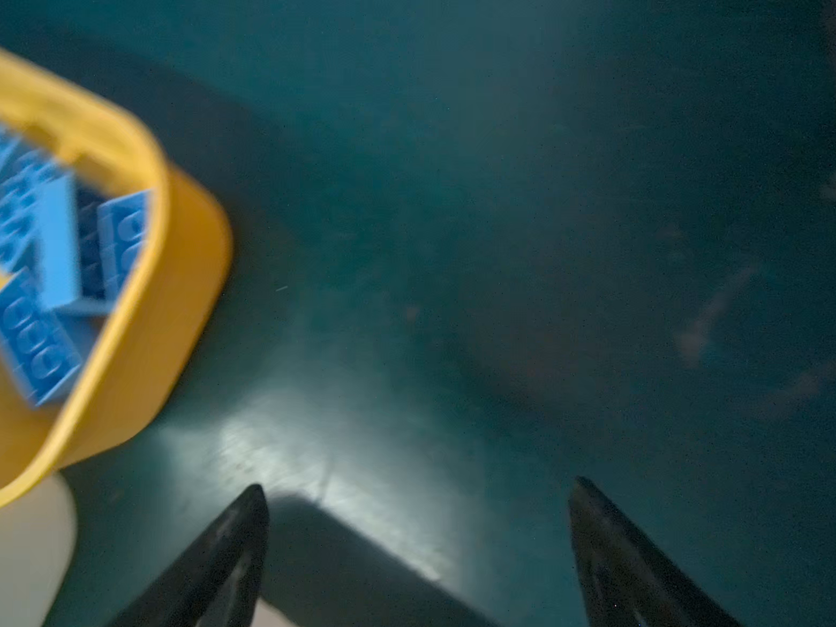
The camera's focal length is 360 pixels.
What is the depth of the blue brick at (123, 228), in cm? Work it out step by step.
Physical span ≈ 4.5 cm
Endpoints: (123, 196), (123, 285)
Apparent span = 285 - 196 = 89 px
Distance = focal length × physical span / apparent span = 360 × 4.5 / 89 = 18.2 cm
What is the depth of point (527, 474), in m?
0.175
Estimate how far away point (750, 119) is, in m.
0.184
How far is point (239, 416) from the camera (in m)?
0.194
